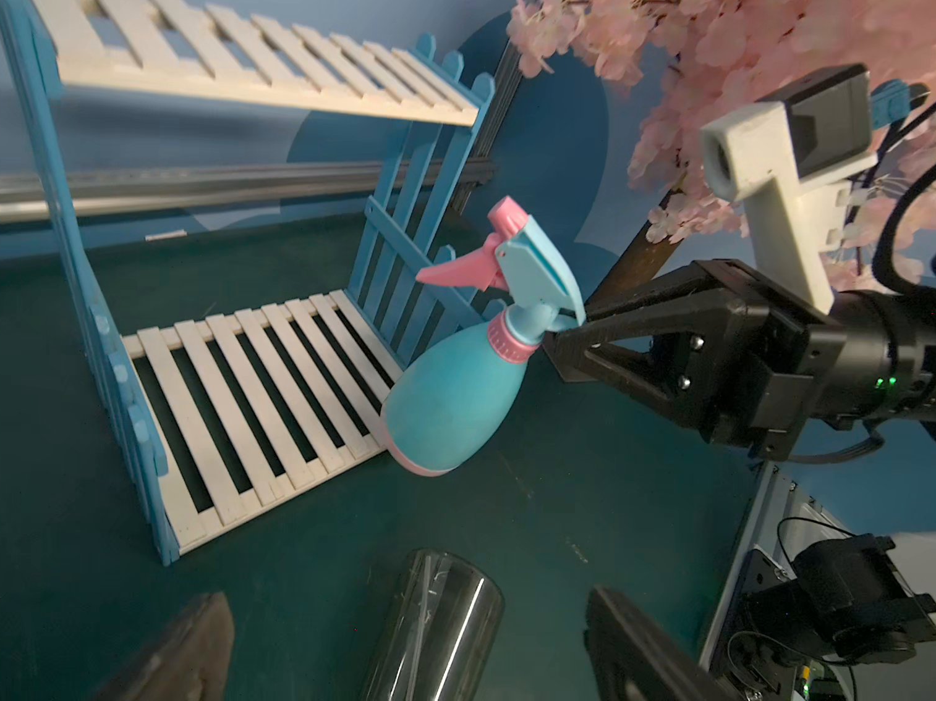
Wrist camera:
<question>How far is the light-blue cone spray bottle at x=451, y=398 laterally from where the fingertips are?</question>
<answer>0.03 metres right</answer>
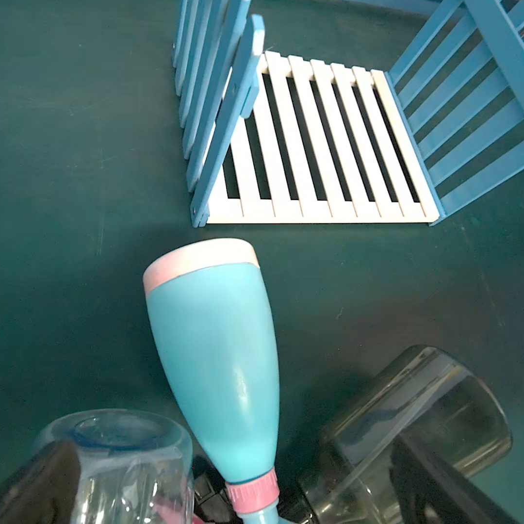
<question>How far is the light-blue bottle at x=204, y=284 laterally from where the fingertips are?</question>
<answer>0.02 metres left</answer>
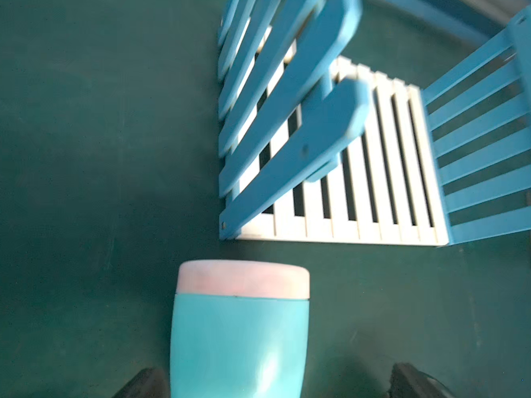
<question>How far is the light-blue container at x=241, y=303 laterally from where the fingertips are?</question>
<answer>0.02 metres left</answer>
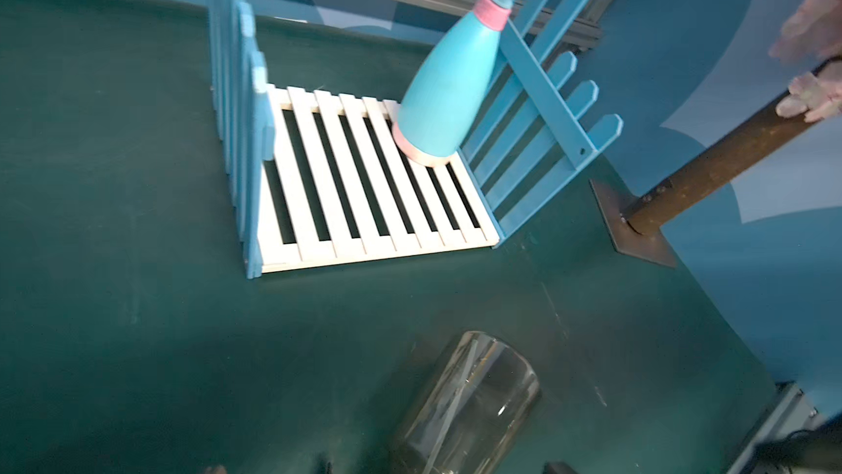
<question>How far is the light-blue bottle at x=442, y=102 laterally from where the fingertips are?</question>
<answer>0.06 metres right</answer>
